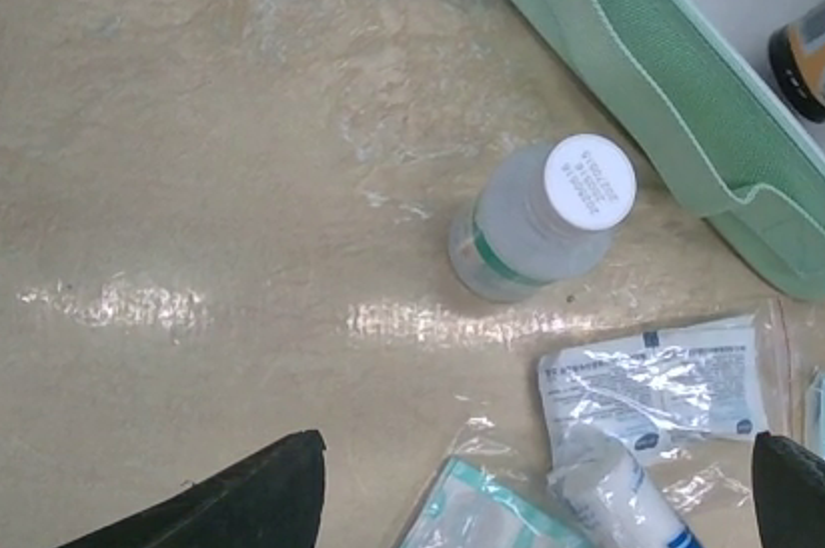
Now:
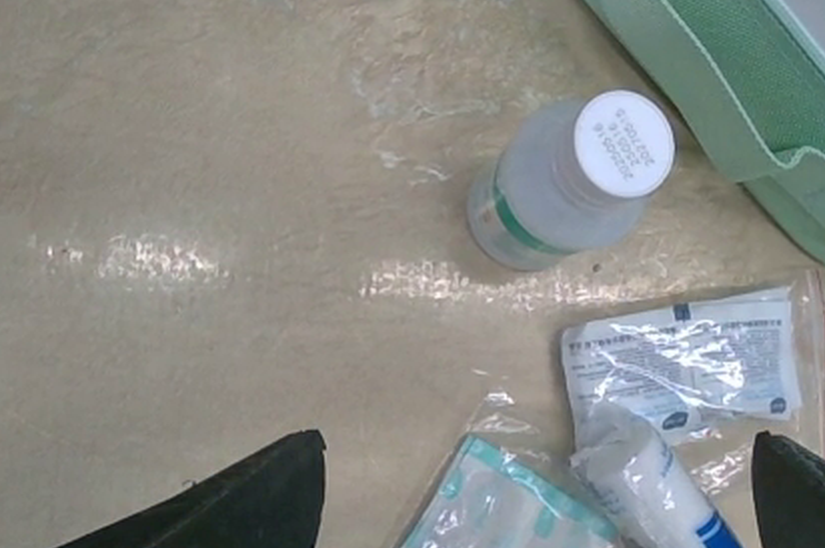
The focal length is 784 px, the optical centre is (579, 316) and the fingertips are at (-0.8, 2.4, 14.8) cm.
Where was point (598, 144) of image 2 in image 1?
[567, 183]
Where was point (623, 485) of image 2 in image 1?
[597, 500]
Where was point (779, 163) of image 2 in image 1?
[737, 198]
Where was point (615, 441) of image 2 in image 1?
[590, 459]
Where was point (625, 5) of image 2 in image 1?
[592, 56]
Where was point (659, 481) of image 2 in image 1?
[631, 497]
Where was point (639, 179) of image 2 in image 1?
[604, 213]
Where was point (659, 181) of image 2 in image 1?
[622, 214]
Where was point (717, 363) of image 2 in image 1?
[685, 386]
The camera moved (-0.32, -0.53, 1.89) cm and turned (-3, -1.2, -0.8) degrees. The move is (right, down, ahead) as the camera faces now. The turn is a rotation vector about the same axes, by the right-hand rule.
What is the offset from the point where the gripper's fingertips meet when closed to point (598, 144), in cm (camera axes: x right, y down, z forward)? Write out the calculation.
Same point in image 1: (567, 183)
Lens distortion: small, but the point shifts too little to triangulate reliably
Estimated depth ≈ 20.0 cm
Right of the camera = (x - centre x) × depth / focal length = (598 - 579) × 20.0 / 784 = 0.5 cm
Down from the camera = (y - centre y) × depth / focal length = (144 - 316) × 20.0 / 784 = -4.4 cm
Offset = (right, down, depth) - fingertips = (0.5, -4.4, 20.0) - (-0.8, 2.4, 14.8) = (1.3, -6.8, 5.2) cm
Between the fingers? no
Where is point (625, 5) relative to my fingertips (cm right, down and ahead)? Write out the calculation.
Same point in image 1: (592, 56)
Lens distortion: small
Without the rotation = (592, 56) rotated by (3, 1.2, 0.8) degrees = (613, 10)
Parallax in x = 613 - 625 = -12 px
Pixels from centre = 613 - 579 = 34 px
Depth = (focal length × move right - pixels from centre × move ahead) / parallax = (784 × (-0.32) - 34 × 1.89) / (-12) = (-250.88 - 64.26) / (-12) = -315.14 / (-12) = 26.3 cm
Right of the camera = (x - centre x) × depth / focal length = (625 - 579) × 26.3 / 784 = 1.5 cm
Down from the camera = (y - centre y) × depth / focal length = (5 - 316) × 26.3 / 784 = -10.4 cm
Offset = (right, down, depth) - fingertips = (1.5, -10.4, 26.3) - (-0.8, 2.4, 14.8) = (2.3, -12.8, 11.5) cm
Between the fingers? no
